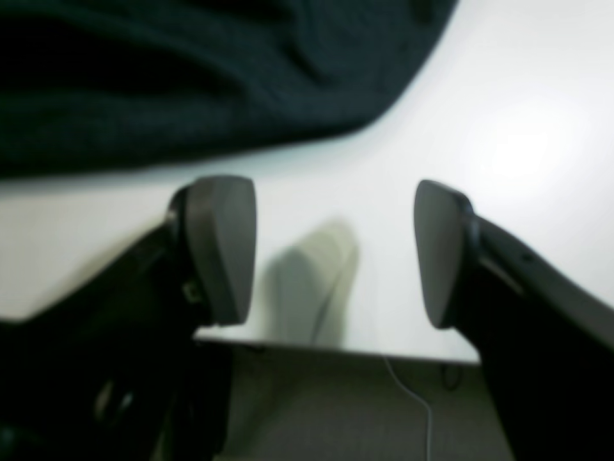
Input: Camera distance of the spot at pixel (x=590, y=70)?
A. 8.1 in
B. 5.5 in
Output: B.
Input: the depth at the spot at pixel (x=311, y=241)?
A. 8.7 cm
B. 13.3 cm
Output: B.
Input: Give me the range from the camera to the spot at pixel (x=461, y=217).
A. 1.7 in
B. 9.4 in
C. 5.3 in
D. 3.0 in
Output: D.
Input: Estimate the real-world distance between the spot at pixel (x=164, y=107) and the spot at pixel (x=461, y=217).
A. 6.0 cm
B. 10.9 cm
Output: B.
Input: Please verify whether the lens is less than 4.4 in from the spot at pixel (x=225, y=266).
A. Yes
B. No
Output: A.
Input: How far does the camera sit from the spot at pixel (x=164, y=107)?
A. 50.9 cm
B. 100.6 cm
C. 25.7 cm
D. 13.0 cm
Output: D.
